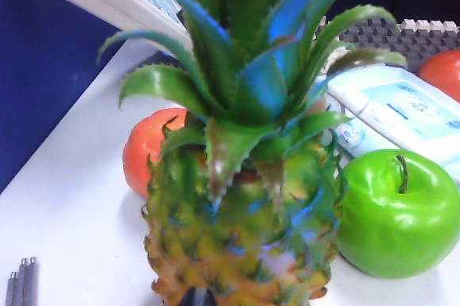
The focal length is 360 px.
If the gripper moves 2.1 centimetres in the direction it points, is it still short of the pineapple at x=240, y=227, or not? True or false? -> true
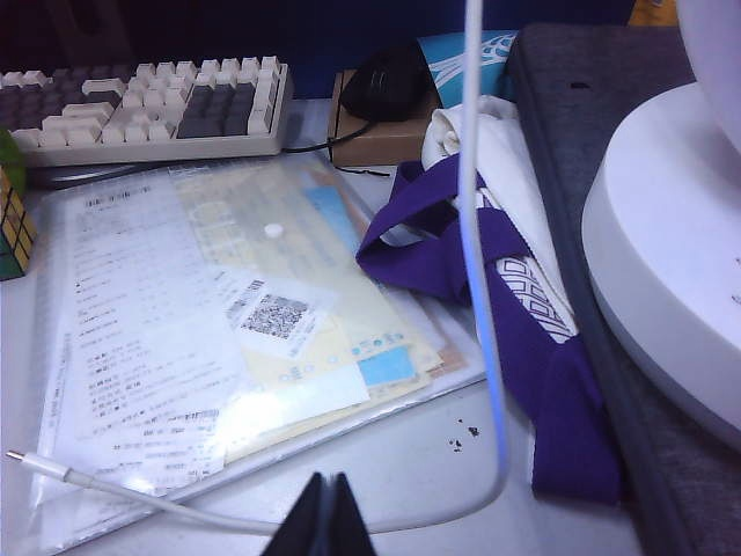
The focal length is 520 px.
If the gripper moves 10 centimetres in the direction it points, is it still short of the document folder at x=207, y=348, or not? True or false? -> true
